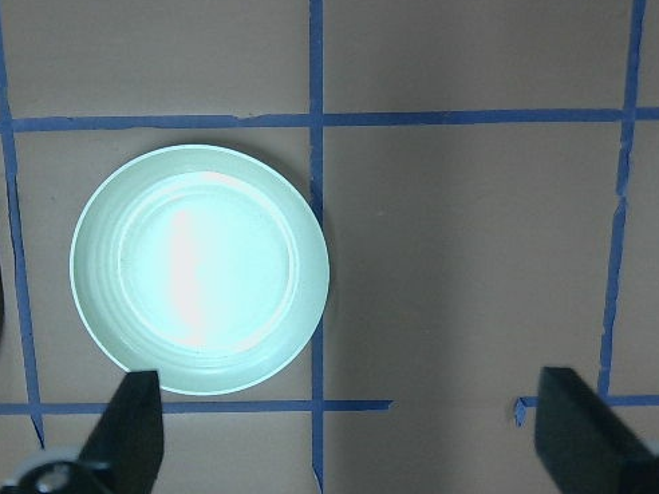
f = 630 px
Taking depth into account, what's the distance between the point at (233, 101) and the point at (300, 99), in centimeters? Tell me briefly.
The Euclidean distance from the point at (233, 101) to the point at (300, 99) measures 5.0 cm.

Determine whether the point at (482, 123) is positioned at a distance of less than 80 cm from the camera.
Yes

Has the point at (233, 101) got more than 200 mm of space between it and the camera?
Yes

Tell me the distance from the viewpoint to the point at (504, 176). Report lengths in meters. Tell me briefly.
From the viewpoint of this photo, the point at (504, 176) is 0.489 m away.

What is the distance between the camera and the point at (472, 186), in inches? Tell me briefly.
The point at (472, 186) has a depth from the camera of 19.3 in.

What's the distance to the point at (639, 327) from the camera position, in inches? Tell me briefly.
From the viewpoint of this photo, the point at (639, 327) is 20.6 in away.

